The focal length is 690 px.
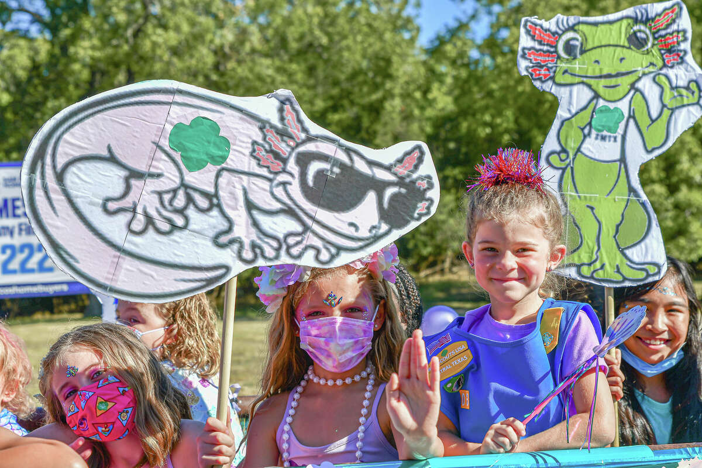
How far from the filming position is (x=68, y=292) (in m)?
10.1

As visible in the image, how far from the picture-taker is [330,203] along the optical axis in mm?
2350

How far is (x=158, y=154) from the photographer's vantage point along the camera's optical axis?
2.25 metres

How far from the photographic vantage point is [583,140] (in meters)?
3.35

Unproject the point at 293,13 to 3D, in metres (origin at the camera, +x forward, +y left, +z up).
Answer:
(16.59, 1.37, 5.29)

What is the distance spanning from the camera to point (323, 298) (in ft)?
8.30

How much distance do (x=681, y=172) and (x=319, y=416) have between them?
1247 cm

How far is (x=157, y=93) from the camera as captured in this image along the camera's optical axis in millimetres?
2240

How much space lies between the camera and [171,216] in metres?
2.23

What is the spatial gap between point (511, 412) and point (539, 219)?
0.65m

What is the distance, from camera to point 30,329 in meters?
14.5

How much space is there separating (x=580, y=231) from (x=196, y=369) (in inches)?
76.7

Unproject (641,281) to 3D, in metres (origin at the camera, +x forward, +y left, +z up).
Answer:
(3.19, -1.34, -0.22)

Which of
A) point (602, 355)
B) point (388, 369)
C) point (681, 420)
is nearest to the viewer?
point (602, 355)

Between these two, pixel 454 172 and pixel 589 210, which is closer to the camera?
pixel 589 210

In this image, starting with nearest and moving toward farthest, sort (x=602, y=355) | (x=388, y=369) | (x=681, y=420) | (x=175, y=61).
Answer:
(x=602, y=355) < (x=388, y=369) < (x=681, y=420) < (x=175, y=61)

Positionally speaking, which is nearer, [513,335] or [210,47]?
[513,335]

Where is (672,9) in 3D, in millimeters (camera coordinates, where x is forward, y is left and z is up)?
(3525, -1637, 1142)

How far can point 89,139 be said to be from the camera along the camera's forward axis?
2188 mm

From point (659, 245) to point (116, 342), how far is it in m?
2.44

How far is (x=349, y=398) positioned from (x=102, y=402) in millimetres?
857

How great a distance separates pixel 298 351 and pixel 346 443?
435mm
